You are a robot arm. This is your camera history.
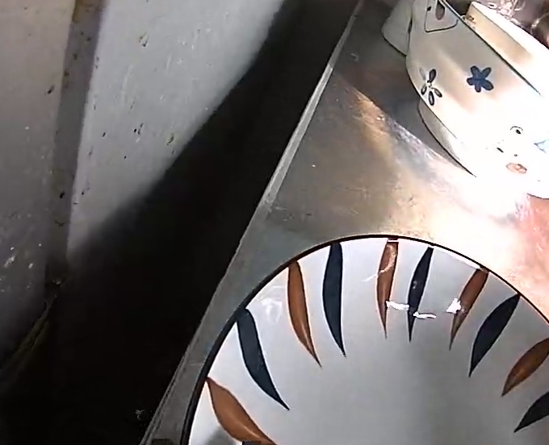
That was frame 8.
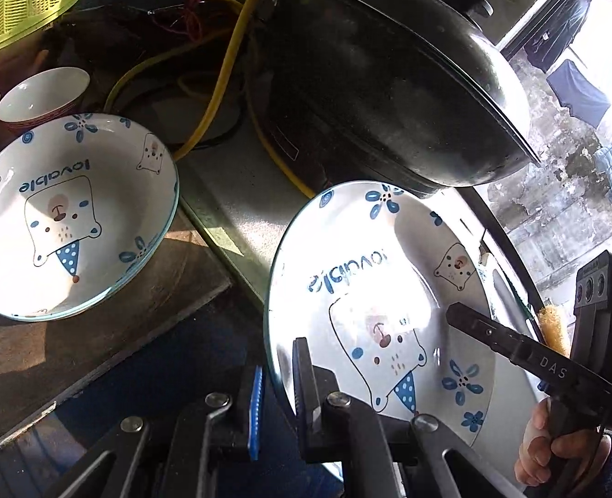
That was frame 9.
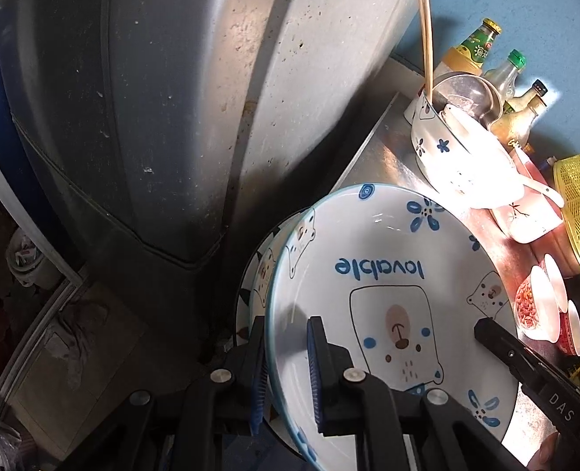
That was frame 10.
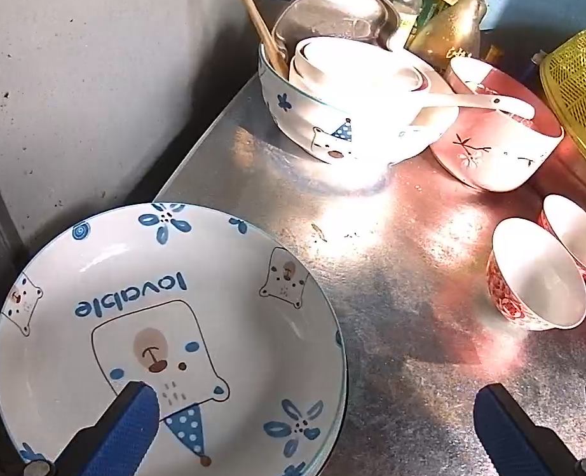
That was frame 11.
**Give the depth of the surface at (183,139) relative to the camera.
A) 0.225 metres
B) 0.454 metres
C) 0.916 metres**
B

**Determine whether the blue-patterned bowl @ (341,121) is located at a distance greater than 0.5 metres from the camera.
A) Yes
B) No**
B

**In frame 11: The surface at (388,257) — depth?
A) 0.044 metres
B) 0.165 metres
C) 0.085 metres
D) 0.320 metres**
D

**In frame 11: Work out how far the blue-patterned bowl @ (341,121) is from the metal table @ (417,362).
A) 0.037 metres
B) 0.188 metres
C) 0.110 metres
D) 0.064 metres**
B

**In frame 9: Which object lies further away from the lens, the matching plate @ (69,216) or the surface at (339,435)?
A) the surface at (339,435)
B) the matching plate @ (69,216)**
B

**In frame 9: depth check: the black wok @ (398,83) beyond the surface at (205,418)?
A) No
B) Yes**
B

